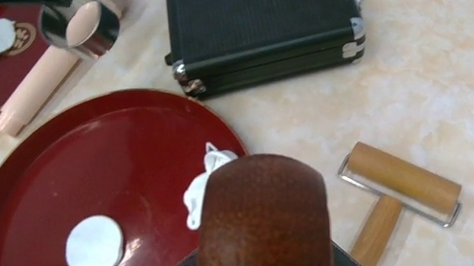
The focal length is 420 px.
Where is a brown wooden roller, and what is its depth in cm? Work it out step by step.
Pixel: (266, 248)
Edge pixels: (198, 263), (330, 263)
Apparent span = 330 − 198 = 132 px
Real span ≈ 2.4 cm
Depth = focal length × real span ÷ apparent span = 420 × 2.4 ÷ 132 = 7.6 cm
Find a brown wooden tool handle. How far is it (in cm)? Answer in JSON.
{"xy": [382, 219], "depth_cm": 37.3}
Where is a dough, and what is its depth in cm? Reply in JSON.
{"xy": [94, 248], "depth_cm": 41.1}
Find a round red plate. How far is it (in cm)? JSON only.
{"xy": [107, 162], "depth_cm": 45.8}
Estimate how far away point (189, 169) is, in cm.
44.2
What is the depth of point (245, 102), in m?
0.475
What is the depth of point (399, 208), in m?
0.380
